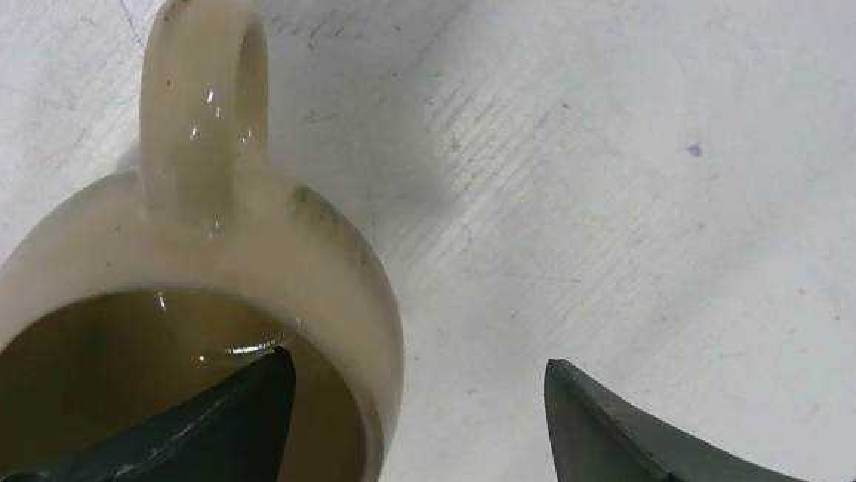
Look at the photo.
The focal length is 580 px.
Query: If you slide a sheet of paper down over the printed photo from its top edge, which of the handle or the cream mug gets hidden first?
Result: The handle
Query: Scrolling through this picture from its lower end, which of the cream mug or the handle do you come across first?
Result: The cream mug
